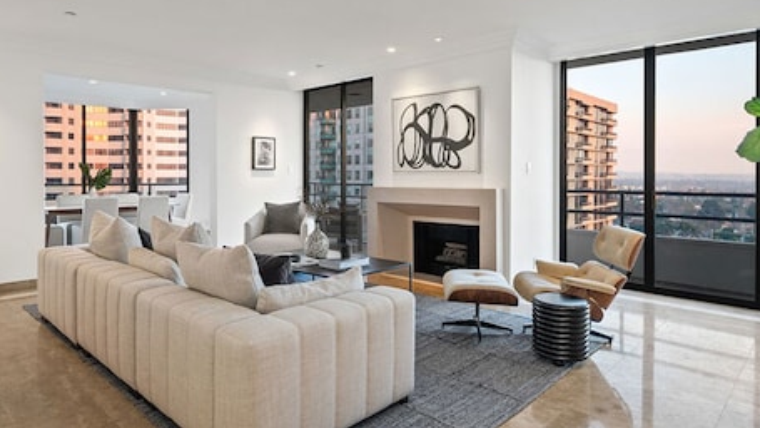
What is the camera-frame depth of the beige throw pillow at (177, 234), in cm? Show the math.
Opposite edges: (151, 238), (208, 238)
Physical span parallel to the image plane ≈ 39.0 cm
Apparent span = 208 - 151 = 57 px
Focal length ≈ 510 px
Distance from the camera = focal length * physical span / apparent span = 510 * 39.0 / 57 = 348.9 cm
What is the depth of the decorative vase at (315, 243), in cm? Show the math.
Opposite edges: (316, 223), (316, 259)
Physical span parallel to the image plane ≈ 33.7 cm
Apparent span = 259 - 223 = 36 px
Distance from the camera = focal length * physical span / apparent span = 510 * 33.7 / 36 = 477.4 cm
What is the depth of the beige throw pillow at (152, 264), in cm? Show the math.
Opposite edges: (128, 255), (182, 277)
Physical span parallel to the image plane ≈ 36.9 cm
Apparent span = sqrt((182 - 128)^2 + (277 - 255)^2) = 58 px
Distance from the camera = focal length * physical span / apparent span = 510 * 36.9 / 58 = 324.5 cm
